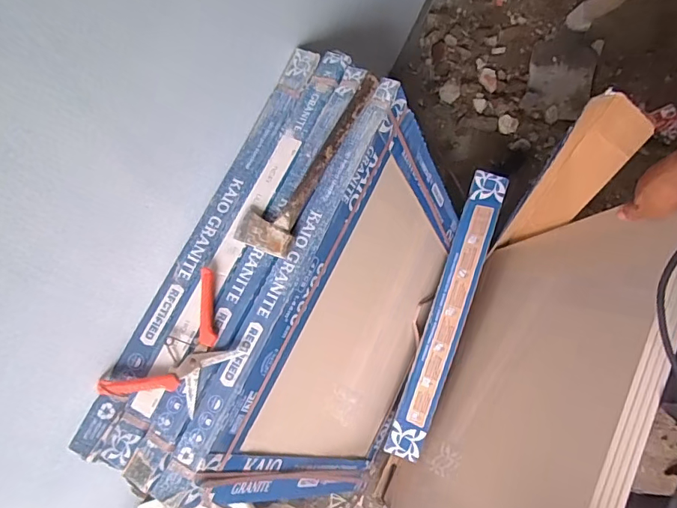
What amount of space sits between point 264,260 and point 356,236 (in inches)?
17.60

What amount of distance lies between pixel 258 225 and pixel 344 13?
1.261 meters

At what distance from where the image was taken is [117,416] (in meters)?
0.575

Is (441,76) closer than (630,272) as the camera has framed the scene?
No

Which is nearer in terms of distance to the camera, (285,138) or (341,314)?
(285,138)

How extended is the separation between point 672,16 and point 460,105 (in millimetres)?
647

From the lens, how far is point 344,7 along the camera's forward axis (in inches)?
61.31

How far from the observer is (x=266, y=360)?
0.599m

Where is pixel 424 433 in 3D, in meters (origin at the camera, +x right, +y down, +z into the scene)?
(0.165, 0.345, 0.907)

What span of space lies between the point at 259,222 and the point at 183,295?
0.137 metres

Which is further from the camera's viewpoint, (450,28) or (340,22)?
(340,22)

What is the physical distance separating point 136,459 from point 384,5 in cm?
151.6

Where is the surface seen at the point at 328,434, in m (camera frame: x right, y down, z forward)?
(-0.021, 0.370, 0.966)

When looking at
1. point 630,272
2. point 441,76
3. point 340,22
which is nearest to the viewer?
point 630,272

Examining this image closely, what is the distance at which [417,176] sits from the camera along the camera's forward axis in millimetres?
780

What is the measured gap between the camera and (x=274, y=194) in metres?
0.625

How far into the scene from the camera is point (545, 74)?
1.277 metres

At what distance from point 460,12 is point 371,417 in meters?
1.106

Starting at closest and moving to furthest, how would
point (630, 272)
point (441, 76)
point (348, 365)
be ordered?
point (630, 272) → point (348, 365) → point (441, 76)

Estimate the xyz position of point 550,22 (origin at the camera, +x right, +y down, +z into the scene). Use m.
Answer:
(0.582, -0.637, 1.298)

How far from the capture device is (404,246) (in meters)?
1.039

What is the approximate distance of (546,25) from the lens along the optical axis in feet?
4.251

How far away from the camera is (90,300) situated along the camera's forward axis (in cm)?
49.3
